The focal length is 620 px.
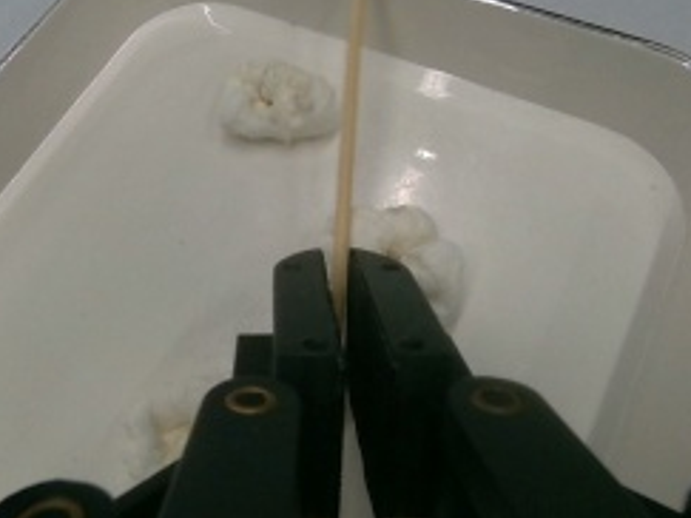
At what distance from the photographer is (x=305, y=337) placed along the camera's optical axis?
0.256 feet

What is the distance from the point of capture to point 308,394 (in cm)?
7.4

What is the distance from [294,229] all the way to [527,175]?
0.162 feet

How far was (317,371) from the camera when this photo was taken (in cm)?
7.4

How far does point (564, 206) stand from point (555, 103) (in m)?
0.02

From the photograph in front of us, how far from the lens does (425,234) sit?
4.57 inches

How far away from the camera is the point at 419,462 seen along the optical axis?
7.3cm

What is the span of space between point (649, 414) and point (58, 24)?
14.5 centimetres

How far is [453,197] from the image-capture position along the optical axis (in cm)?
13.1

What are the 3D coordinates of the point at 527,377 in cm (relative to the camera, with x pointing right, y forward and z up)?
(3.2, 11.5, -2.1)

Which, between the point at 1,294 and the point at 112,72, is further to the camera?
the point at 112,72

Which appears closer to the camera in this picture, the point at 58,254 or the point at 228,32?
the point at 58,254

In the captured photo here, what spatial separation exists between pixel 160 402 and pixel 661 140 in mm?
110

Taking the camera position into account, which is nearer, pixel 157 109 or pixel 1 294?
pixel 1 294

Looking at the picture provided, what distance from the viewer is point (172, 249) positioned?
0.415 feet

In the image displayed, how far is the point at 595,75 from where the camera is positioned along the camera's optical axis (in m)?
0.13

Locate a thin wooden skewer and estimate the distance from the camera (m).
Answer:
(354, 98), 0.141 m

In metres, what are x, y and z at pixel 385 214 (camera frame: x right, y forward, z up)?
(0.007, 0.115, 0.008)
